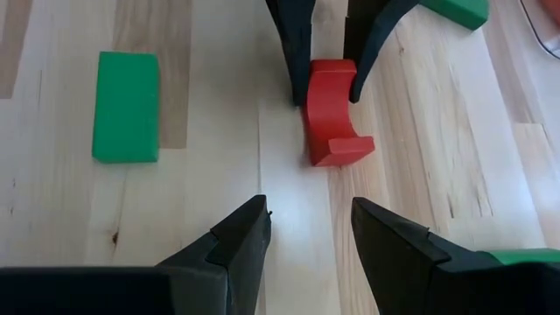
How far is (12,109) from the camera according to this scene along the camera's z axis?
14.8cm

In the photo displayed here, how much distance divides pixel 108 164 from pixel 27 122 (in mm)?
46

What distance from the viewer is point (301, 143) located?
0.610ft

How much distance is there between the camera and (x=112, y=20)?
17.6 cm

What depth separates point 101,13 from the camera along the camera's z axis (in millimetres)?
176

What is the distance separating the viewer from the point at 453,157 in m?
0.21

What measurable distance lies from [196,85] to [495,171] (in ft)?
0.77

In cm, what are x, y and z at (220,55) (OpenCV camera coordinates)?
(-4.3, -6.9, 18.9)

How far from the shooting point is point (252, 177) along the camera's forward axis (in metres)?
0.17

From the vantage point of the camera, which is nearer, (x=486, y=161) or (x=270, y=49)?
(x=270, y=49)

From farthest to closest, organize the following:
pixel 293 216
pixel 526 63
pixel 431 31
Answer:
pixel 526 63, pixel 431 31, pixel 293 216

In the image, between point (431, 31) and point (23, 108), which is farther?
point (431, 31)

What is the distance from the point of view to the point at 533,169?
232 mm

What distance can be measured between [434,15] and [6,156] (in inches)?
12.80

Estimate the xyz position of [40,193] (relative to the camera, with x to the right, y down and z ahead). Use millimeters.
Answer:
(-123, 18, 141)

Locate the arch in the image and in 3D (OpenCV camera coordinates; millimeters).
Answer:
(337, 122), at (34, -23, 183)

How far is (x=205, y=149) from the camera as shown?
0.17 metres

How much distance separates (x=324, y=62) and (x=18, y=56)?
0.568ft
